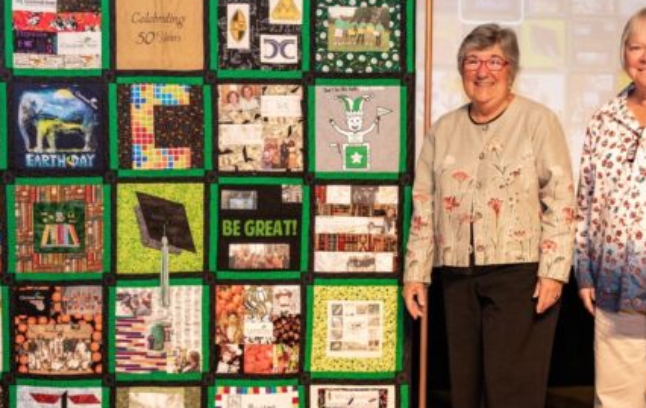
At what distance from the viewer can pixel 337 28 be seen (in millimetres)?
3399

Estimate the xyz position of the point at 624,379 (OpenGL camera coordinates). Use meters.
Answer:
(0.85, -0.50, -3.22)

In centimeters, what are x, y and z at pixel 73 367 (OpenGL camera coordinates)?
(-72, -47, -331)

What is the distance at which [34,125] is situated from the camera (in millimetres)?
3300

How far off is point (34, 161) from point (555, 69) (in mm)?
1919

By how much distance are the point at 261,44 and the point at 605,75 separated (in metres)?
1.47

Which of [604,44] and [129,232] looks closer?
[129,232]

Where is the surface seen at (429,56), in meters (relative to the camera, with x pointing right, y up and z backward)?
(0.31, 0.43, -3.36)

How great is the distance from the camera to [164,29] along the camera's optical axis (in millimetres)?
3341

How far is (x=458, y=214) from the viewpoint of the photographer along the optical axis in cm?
329

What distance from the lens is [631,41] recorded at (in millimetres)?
3110

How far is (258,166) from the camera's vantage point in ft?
11.1

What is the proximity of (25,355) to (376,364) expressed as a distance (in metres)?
1.03

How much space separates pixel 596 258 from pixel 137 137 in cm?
136

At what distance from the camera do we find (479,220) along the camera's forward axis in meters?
3.26

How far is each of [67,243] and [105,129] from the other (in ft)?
1.13

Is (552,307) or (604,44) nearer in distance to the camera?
(552,307)

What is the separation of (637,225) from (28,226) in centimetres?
171

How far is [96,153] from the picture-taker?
10.9 feet

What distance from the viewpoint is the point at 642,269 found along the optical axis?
3082 mm

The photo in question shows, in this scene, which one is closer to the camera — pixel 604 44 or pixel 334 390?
pixel 334 390
